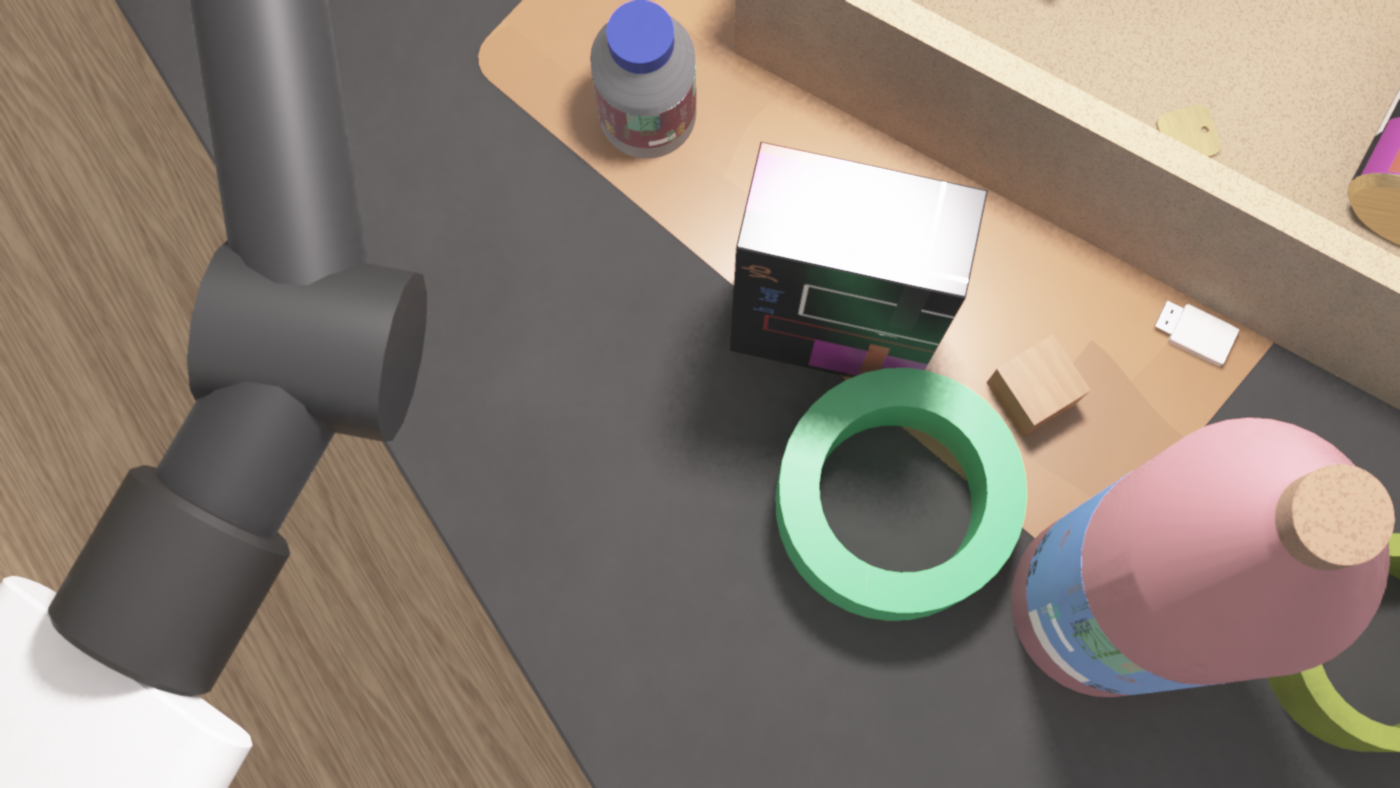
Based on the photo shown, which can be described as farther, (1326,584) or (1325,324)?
(1325,324)

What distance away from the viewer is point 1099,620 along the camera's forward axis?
650 millimetres

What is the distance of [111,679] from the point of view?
612mm

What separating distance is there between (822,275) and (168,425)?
109.4cm

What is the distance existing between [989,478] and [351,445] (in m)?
0.95

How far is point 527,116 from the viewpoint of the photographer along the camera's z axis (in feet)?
2.83

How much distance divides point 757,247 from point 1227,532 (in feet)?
0.70

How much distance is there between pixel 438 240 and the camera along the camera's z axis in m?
0.85

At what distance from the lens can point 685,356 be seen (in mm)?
837

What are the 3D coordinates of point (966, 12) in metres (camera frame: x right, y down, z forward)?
(0.135, -0.193, 0.868)

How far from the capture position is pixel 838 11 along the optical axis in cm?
75.8

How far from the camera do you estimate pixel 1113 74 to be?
861 millimetres

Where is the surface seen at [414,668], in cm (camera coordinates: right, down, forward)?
(-26.1, 25.1, 157.1)

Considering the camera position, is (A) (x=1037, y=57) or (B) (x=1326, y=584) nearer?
(B) (x=1326, y=584)

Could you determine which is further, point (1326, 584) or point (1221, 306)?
point (1221, 306)

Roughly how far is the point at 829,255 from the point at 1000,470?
16.6 centimetres

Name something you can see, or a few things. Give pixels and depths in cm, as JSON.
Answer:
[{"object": "box", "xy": [849, 263], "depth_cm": 66.2}]

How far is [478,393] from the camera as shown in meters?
0.83
